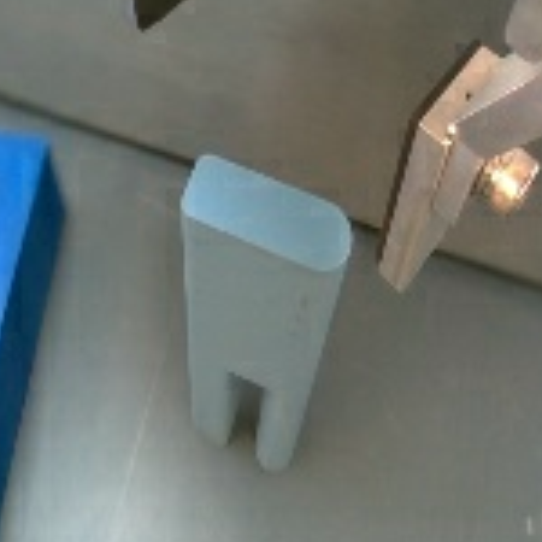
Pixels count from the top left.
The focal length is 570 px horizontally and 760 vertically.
Question: In the actual world, the spot at pixel (388, 536) is how far from the spot at pixel (276, 204)?
Answer: Around 6.7 in.

Question: How much is the distance from the spot at pixel (301, 453) to the spot at pixel (182, 276)?
Answer: About 4.0 in apart.

Question: Is it the spot at pixel (525, 355) or the spot at pixel (276, 204) that's closer to the camera?
Answer: The spot at pixel (276, 204) is nearer the lens.

